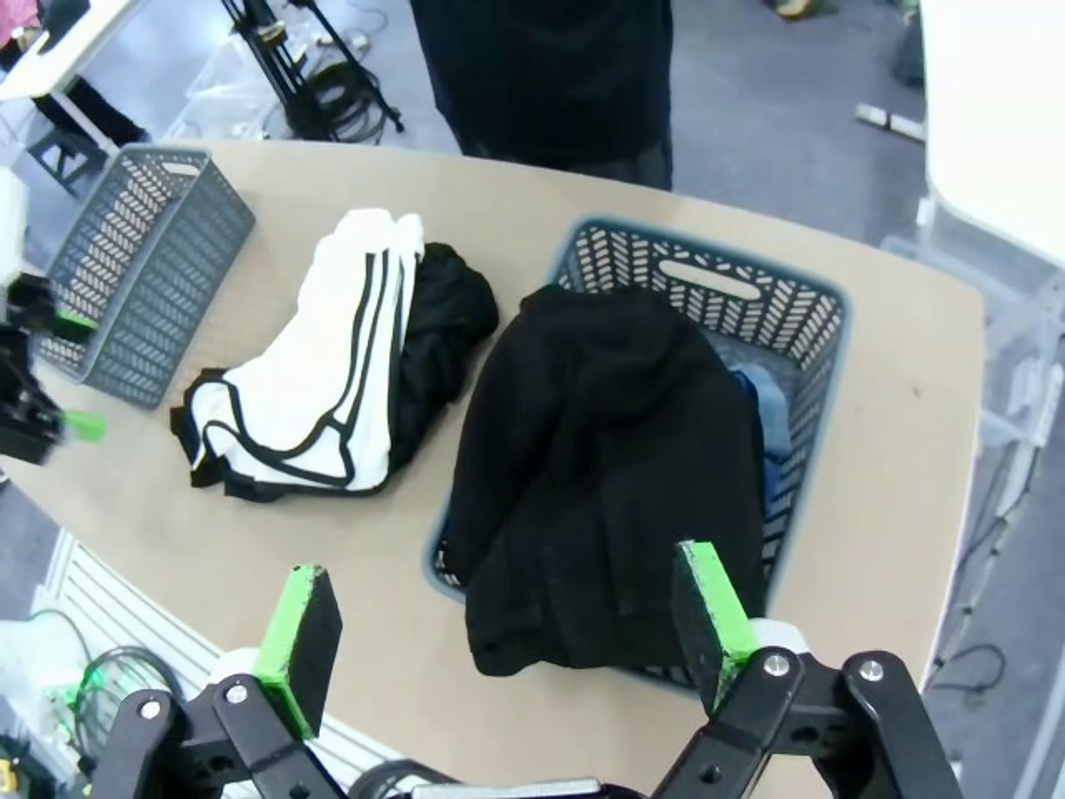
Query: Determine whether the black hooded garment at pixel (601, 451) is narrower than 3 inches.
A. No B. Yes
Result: A
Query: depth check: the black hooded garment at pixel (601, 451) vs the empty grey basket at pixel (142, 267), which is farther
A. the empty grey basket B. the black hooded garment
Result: A
